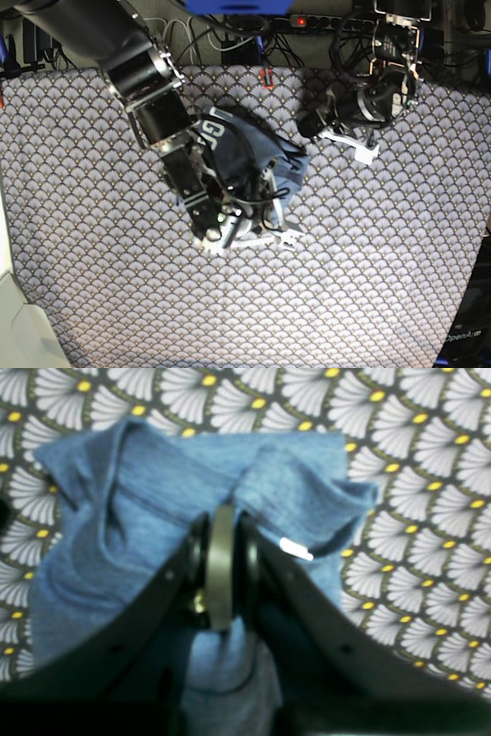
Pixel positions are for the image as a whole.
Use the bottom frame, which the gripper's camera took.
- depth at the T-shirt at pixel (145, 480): 132 millimeters.
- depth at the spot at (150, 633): 62 millimeters.
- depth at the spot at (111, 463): 128 millimeters.
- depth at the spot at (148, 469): 132 millimeters.
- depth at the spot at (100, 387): 136 millimeters.
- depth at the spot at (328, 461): 151 millimeters.
